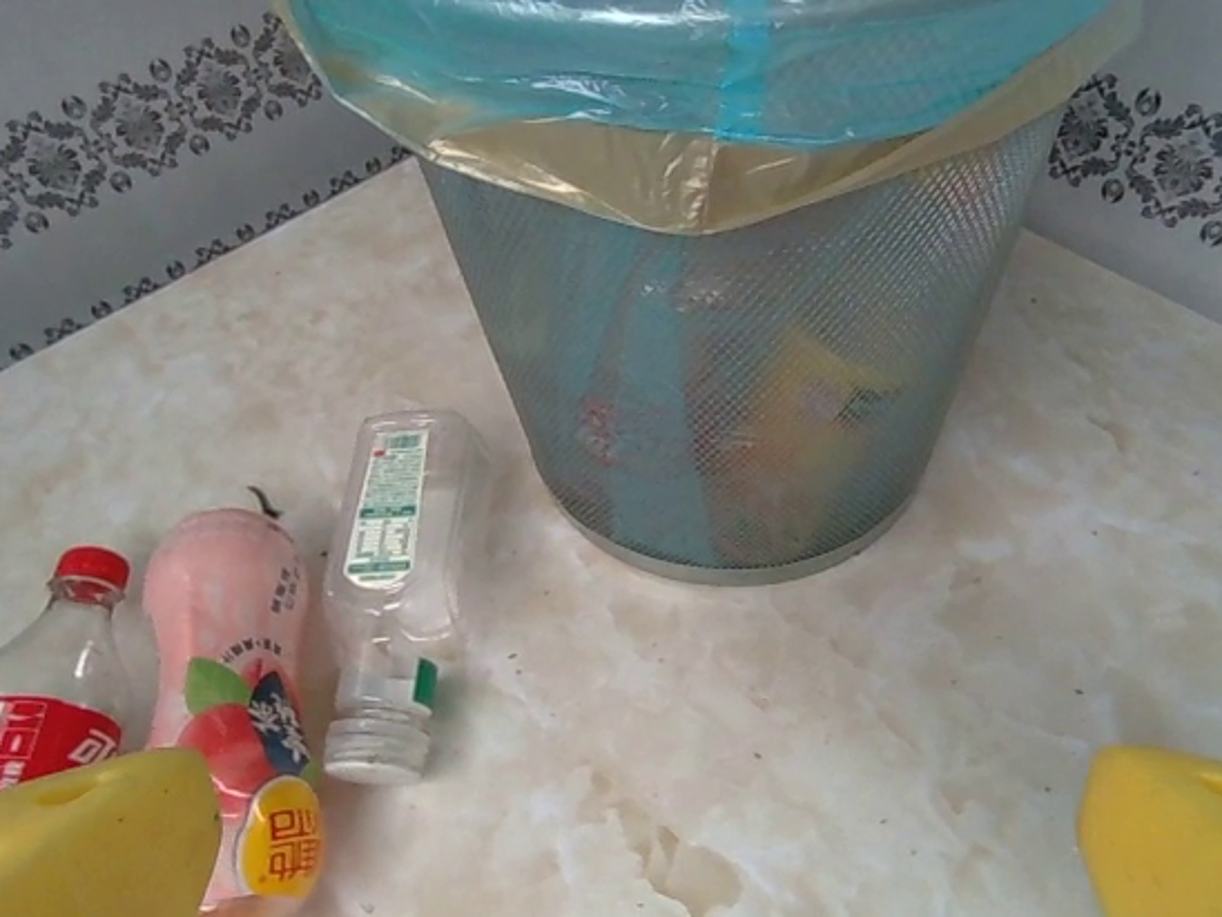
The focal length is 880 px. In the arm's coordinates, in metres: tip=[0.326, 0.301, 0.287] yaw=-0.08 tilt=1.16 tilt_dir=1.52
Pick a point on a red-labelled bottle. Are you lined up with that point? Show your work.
Red-labelled bottle: at (45, 706)
Spot straight below the gripper: below the image
Error right in the image ~ -0.255 m
Error up in the image ~ 0.118 m
Image right, in the arm's axes = (cos(yaw), sin(yaw)) = (cos(-0.08), sin(-0.08)) = (0.997, -0.080)
Image up, in the arm's axes = (-sin(yaw), cos(yaw)) = (0.080, 0.997)
Move = error right * image right + error up * image up = -0.255 * (0.997, -0.080) + 0.118 * (0.080, 0.997) = (-0.245, 0.138) m
Target = tip + move = (0.326, 0.301) + (-0.245, 0.138) = (0.081, 0.439) m
Length of the move = sqrt((-0.245)**2 + 0.138**2) = 0.281 m
Lined up (within 0.02 m)? 0.281 >= 0.02, so no
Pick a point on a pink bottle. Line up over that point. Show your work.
Pink bottle: at (224, 594)
Spot straight below the gripper: below the image
Error right in the image ~ -0.190 m
Error up in the image ~ 0.160 m
Image right, in the arm's axes = (cos(yaw), sin(yaw)) = (cos(-0.08), sin(-0.08)) = (0.997, -0.080)
Image up, in the arm's axes = (-sin(yaw), cos(yaw)) = (0.080, 0.997)
Move = error right * image right + error up * image up = -0.190 * (0.997, -0.080) + 0.160 * (0.080, 0.997) = (-0.177, 0.175) m
Target = tip + move = (0.326, 0.301) + (-0.177, 0.175) = (0.149, 0.476) m
Length of the move = sqrt((-0.177)**2 + 0.175**2) = 0.249 m
Lined up before moving (within 0.02 m)? 0.249 >= 0.02, so no
